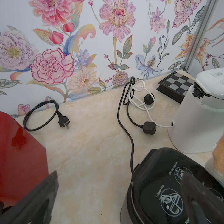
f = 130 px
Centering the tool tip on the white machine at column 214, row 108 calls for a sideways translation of 8.7 inches to the right.
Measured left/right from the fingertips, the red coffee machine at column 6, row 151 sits 8.6 inches to the left.
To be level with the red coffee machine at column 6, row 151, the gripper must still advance 4.7 inches.
